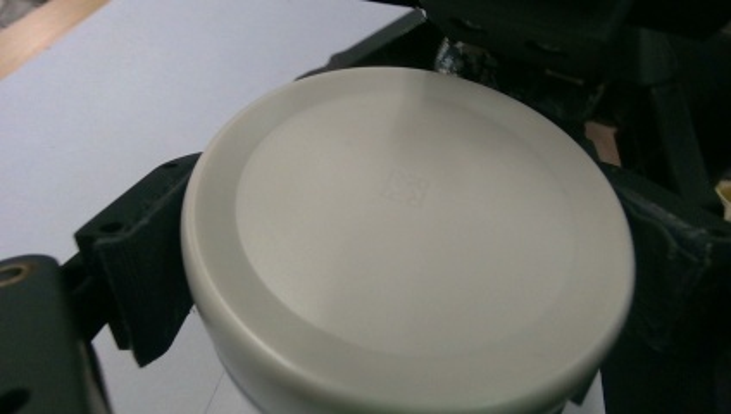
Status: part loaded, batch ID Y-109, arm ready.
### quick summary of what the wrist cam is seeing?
A round, off-white object with a flat top fills most of the view, with black gripper fingers on either side of it. Beneath is a white surface, and there is dark hardware at the upper right.

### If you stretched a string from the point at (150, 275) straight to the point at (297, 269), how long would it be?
It's about 3.2 cm.

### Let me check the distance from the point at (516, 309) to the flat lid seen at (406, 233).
It's about 2.3 cm.

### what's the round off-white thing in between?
The black gripper fingers.

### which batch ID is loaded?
The loaded batch ID is Y-109.

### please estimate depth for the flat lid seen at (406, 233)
That's 7.2 cm.

